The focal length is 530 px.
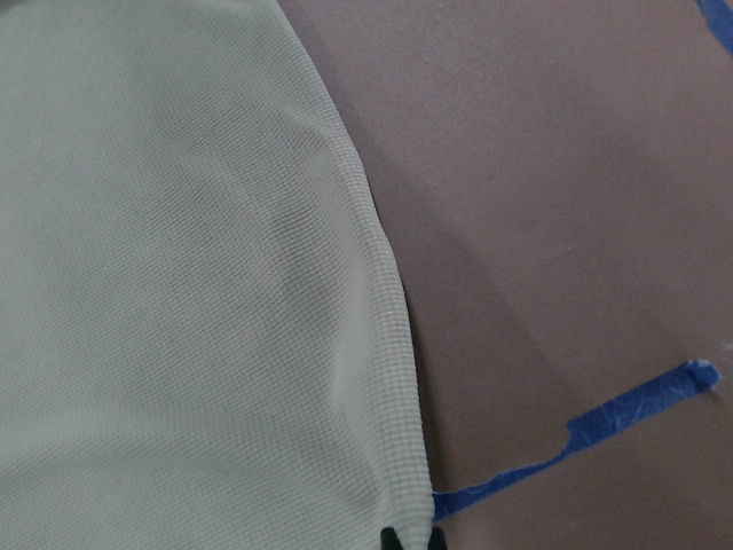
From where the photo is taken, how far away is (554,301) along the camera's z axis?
0.187 metres

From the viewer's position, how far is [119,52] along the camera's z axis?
260mm

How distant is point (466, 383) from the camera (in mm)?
189

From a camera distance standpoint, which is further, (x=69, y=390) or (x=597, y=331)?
(x=69, y=390)

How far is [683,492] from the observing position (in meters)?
0.166

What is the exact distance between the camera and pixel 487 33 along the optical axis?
0.698 ft

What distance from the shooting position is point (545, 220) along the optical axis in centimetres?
19.3

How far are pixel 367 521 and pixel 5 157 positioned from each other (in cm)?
24.9

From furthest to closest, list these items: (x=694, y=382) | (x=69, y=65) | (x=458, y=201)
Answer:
(x=69, y=65) → (x=458, y=201) → (x=694, y=382)

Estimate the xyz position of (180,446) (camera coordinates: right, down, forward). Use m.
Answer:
(-0.073, 0.068, 0.207)

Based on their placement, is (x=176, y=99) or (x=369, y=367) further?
(x=176, y=99)

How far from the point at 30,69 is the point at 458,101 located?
0.734 ft

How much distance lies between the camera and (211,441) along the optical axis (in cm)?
20.3

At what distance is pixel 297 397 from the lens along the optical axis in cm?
19.9

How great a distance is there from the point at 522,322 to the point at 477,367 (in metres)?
0.023

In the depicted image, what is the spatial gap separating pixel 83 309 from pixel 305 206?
4.45 inches

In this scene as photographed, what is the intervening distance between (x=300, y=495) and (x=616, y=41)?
0.204 metres

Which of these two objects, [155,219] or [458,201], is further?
[155,219]

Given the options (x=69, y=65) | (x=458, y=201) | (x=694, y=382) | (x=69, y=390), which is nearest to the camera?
(x=694, y=382)

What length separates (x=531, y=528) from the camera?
175 mm

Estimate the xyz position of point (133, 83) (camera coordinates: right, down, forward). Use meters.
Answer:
(-0.112, -0.091, 0.254)

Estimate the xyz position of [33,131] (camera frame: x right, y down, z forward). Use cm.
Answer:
(-16.8, -7.1, 26.5)

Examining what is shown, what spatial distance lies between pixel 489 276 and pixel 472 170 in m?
0.042
